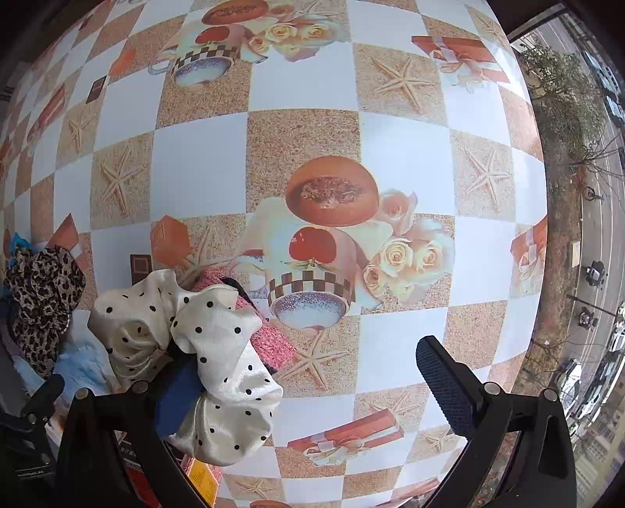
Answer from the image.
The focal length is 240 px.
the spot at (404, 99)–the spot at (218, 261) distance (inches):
6
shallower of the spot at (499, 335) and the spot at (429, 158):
spot at (429, 158)
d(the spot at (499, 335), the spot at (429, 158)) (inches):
6
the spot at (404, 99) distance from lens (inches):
5
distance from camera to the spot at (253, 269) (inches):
5
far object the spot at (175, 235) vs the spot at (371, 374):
spot at (371, 374)
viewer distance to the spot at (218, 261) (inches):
5
